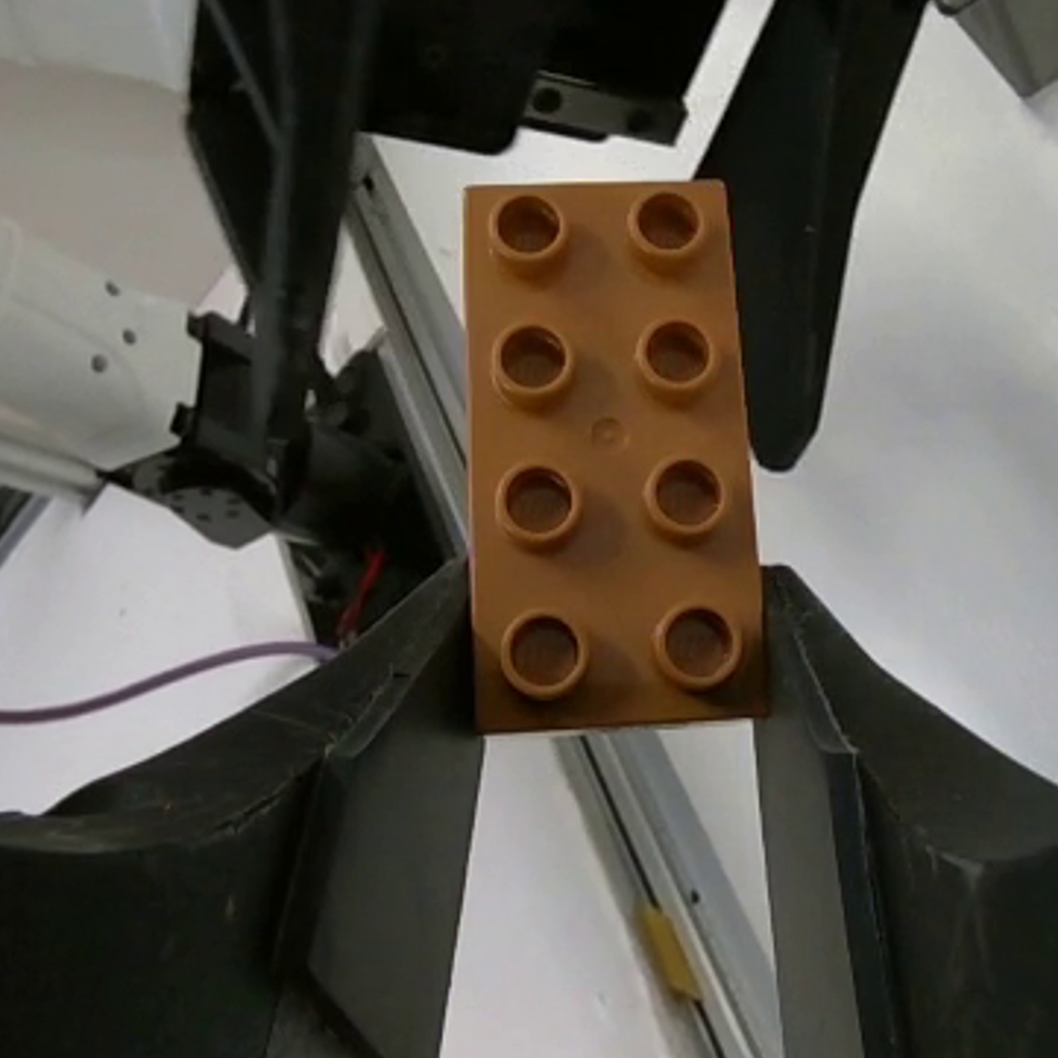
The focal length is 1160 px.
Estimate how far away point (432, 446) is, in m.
0.602
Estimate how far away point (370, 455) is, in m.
0.586
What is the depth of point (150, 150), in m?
0.738
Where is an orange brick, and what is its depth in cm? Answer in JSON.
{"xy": [608, 376], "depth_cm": 13.0}
